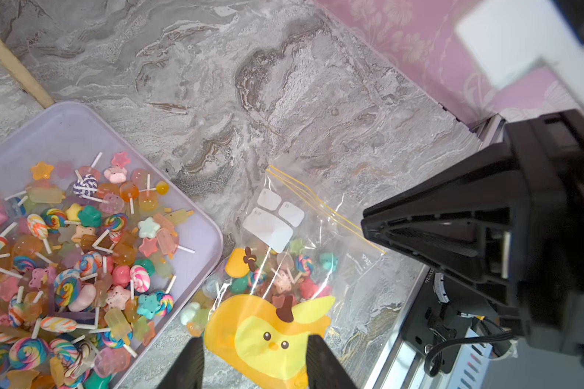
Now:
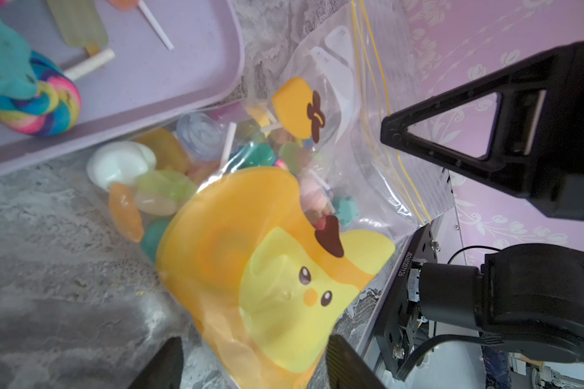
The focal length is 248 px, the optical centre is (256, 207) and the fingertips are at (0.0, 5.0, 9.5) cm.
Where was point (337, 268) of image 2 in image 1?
[288, 328]
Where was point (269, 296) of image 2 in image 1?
[250, 349]
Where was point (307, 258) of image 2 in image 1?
[269, 326]
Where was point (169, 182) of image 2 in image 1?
[202, 316]
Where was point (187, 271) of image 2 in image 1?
[215, 346]
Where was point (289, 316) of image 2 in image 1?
[264, 356]
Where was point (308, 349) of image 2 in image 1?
[287, 367]
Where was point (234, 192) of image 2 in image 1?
[222, 313]
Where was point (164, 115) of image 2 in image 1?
[197, 286]
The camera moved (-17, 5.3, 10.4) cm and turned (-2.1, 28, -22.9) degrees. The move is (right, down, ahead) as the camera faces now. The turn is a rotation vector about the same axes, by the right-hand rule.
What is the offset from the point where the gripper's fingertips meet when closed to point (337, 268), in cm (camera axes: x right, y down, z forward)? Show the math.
In image 1: (288, 328)
Lens distortion: small
Corrected for the turn = (288, 328) rotated by (2.1, -28, 22.9) degrees = (112, 307)
Parallax in x = 112 - 337 = -225 px
Pixels from centre = 112 - 256 = -144 px
Depth = (focal length * move right - pixels from centre * move ahead) / parallax = (248 * (-17) - (-144) * 10.4) / (-225) = (-4216 - (-1497.6)) / (-225) = -2718.4 / (-225) = 12.1 cm
Right of the camera: about 4.0 cm
Down from the camera: about 2.8 cm
From the fingertips = (right, down, depth) - fingertips = (4.0, 2.8, 12.1) - (0.0, 5.0, 9.5) = (4.0, -2.2, 2.6) cm
Between the fingers? no
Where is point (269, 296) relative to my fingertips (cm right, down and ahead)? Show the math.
In image 1: (250, 349)
Lens distortion: small
Corrected for the turn = (250, 349) rotated by (2.1, -28, 22.9) degrees = (52, 323)
Parallax in x = 52 - 269 = -217 px
Pixels from centre = 52 - 256 = -204 px
Depth = (focal length * move right - pixels from centre * move ahead) / parallax = (248 * (-17) - (-204) * 10.4) / (-217) = (-4216 - (-2121.6)) / (-217) = -2094.4 / (-217) = 9.7 cm
Right of the camera: about 0.5 cm
Down from the camera: about 3.2 cm
From the fingertips = (right, down, depth) - fingertips = (0.5, 3.2, 9.7) - (0.0, 5.0, 9.5) = (0.5, -1.8, 0.2) cm
Between the fingers? maybe
